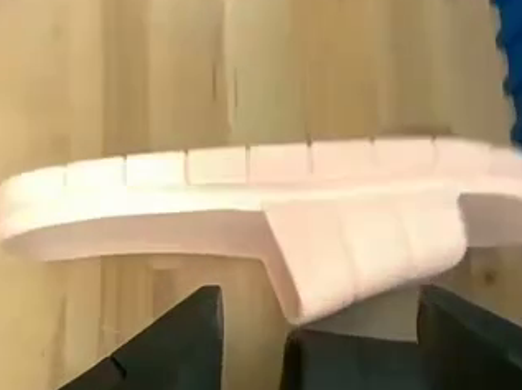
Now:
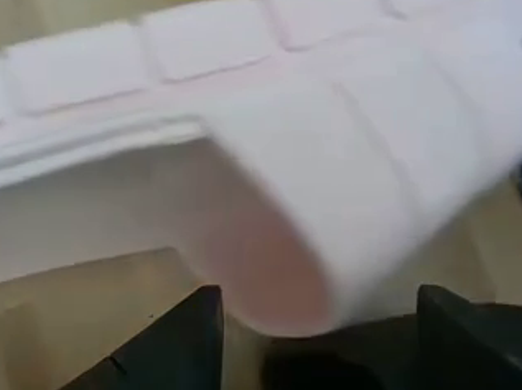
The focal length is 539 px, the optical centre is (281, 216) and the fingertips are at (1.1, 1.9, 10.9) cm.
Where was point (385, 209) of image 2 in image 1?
[337, 272]
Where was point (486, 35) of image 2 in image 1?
[430, 190]
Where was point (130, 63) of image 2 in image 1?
[240, 170]
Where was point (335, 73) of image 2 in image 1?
[335, 195]
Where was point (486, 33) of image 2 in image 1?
[430, 189]
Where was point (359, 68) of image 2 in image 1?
[348, 195]
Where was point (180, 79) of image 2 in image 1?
[260, 183]
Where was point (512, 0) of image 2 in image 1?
[455, 173]
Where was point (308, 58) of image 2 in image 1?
[323, 185]
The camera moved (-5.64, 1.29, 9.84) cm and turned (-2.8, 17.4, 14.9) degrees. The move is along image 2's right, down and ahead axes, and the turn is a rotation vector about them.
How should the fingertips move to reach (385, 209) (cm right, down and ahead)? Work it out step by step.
Same point in image 1: (337, 272)
Lens distortion: small
With the camera's turn undone = (337, 272) rotated by (2.8, -17.4, -14.9) degrees = (183, 251)
Disparity in x = 183 − 385 = -202 px
Pixels from centre = 183 − 281 = -98 px
Depth = (focal length × move right − pixels from centre × move ahead) / disparity = (539 × (-5.64) − (-98) × 9.84) / (-202) = (-3039.96 − (-964.32)) / (-202) = -2075.64 / (-202) = 10.3 cm
Right of the camera = (x − centre x) × depth / focal length = (385 − 281) × 10.3 / 539 = 2.0 cm
Down from the camera = (y − centre y) × depth / focal length = (209 − 216) × 10.3 / 539 = -0.1 cm
From the fingertips = (right, down, depth) − fingertips = (2.0, -0.1, 10.3) − (1.1, 1.9, 10.9) = (0.9, -2.0, -0.6) cm
If I closed now, would that point be between the fingertips? no
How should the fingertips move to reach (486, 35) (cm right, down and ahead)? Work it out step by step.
Same point in image 1: (430, 190)
Lens distortion: small
With the camera's turn undone = (430, 190) rotated by (2.8, -17.4, -14.9) degrees = (250, 149)
Disparity in x = 250 − 486 = -236 px
Pixels from centre = 250 − 281 = -31 px
Depth = (focal length × move right − pixels from centre × move ahead) / disparity = (539 × (-5.64) − (-31) × 9.84) / (-236) = (-3039.96 − (-305.04)) / (-236) = -2734.92 / (-236) = 11.6 cm
Right of the camera = (x − centre x) × depth / focal length = (486 − 281) × 11.6 / 539 = 4.4 cm
Down from the camera = (y − centre y) × depth / focal length = (35 − 216) × 11.6 / 539 = -3.9 cm
From the fingertips = (right, down, depth) − fingertips = (4.4, -3.9, 11.6) − (1.1, 1.9, 10.9) = (3.3, -5.8, 0.7) cm
If I closed now, would that point be between the fingertips? no
